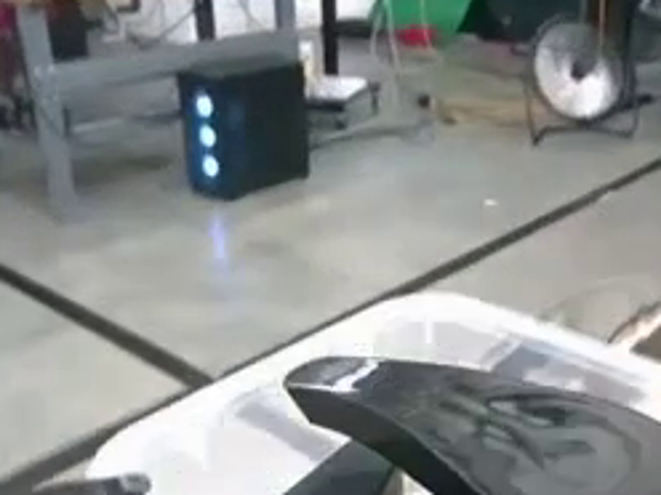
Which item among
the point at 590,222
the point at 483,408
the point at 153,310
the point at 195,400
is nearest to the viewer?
the point at 483,408

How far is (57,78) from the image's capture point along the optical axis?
3.244 m

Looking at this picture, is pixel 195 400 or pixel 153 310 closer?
pixel 195 400

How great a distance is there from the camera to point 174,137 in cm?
403.7

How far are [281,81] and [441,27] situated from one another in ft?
7.804

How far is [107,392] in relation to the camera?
7.120 ft

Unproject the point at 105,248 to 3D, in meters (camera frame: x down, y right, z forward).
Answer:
(0.012, -0.743, 3.030)

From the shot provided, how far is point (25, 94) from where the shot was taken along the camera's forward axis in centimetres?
353.3

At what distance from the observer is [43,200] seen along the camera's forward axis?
3.518 meters

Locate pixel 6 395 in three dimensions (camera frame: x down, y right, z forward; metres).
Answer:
(0.364, -0.776, 2.183)

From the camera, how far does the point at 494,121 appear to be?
4.328 m

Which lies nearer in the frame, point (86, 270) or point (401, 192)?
point (86, 270)

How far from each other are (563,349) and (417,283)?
2307 mm

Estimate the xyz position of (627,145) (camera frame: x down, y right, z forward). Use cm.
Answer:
(-46.8, 135.7, 385.0)

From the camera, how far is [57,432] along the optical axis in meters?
2.018

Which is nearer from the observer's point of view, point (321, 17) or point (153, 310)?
point (153, 310)

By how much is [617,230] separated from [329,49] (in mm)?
2212

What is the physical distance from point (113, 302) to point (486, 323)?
2378 millimetres

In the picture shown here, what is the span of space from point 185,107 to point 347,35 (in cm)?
211.7

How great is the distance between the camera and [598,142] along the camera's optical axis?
3.911 metres

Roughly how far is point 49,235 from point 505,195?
1.675m

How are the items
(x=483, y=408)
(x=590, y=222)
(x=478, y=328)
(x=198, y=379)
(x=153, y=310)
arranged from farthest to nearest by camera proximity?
(x=590, y=222) > (x=153, y=310) > (x=198, y=379) > (x=478, y=328) > (x=483, y=408)

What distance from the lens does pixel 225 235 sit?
3.120 meters
